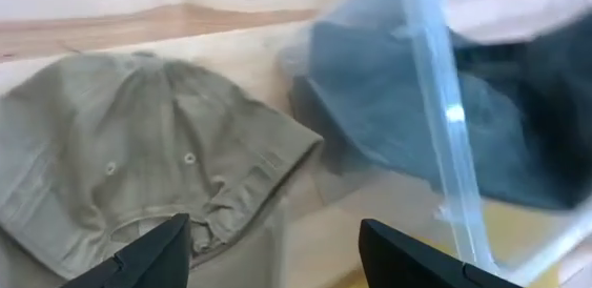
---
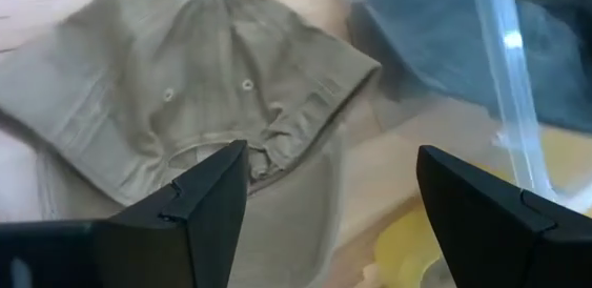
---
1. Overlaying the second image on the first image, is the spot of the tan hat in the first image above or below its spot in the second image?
below
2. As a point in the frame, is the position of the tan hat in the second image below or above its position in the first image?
above
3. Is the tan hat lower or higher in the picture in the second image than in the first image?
higher
